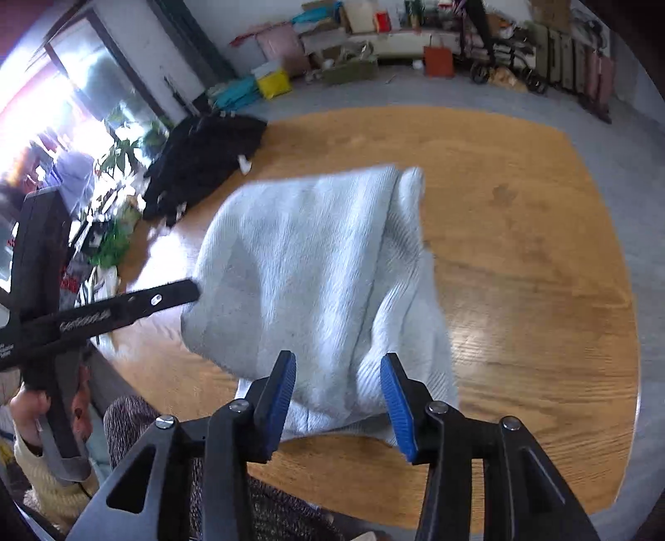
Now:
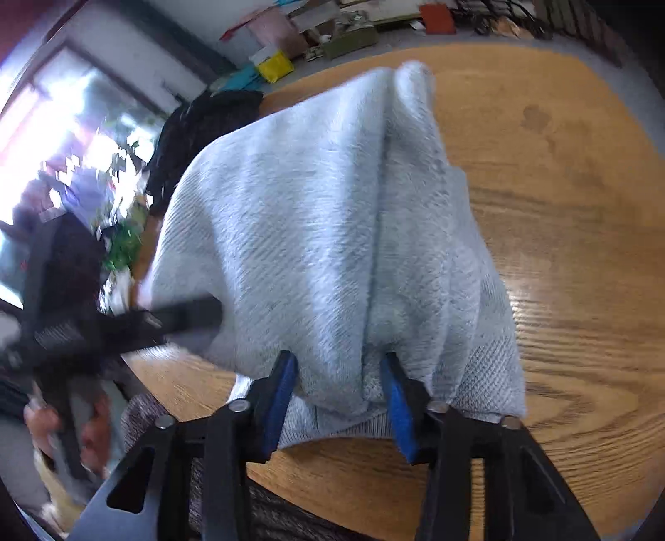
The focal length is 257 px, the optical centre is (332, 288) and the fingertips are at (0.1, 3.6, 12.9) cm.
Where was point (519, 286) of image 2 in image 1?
[460, 336]
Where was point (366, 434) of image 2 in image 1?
[348, 433]
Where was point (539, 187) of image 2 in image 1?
[492, 260]
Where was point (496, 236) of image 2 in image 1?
[448, 298]
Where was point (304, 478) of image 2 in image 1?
[291, 469]
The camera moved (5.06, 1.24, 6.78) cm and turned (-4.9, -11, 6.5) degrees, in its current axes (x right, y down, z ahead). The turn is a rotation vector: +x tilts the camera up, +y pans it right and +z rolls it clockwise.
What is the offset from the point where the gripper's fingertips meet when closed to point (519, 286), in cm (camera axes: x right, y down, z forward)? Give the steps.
In image 1: (460, 336)
Lens distortion: too large to triangulate
Depth by eye ≈ 15.6 cm
Right of the camera ≈ 14.1 cm
Down from the camera ≈ -0.2 cm
Offset = (right, down, depth) - fingertips = (14.1, -0.2, 15.6) - (0.1, 3.6, 12.9) = (14.0, -3.8, 2.7) cm
Between the fingers? no
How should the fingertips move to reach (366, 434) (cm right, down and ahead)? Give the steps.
In image 1: (348, 433)
Lens distortion: large, but it has little effect on this depth
Corrected for the turn = (348, 433) rotated by (4.9, 11, -6.5) degrees = (412, 404)
Shift in x = 412 - 366 = 46 px
Pixels from centre = 412 - 332 = 80 px
Depth = (focal length * move right - pixels from centre * move ahead) / shift = (257 * 5.06 - 80 * 6.78) / 46 = (1300.42 - 542.4) / 46 = 758.02 / 46 = 16.5 cm
Right of the camera ≈ 2.5 cm
Down from the camera ≈ 10.7 cm
Offset = (right, down, depth) - fingertips = (2.5, 10.7, 16.5) - (0.1, 3.6, 12.9) = (2.4, 7.1, 3.6) cm
Between the fingers? no
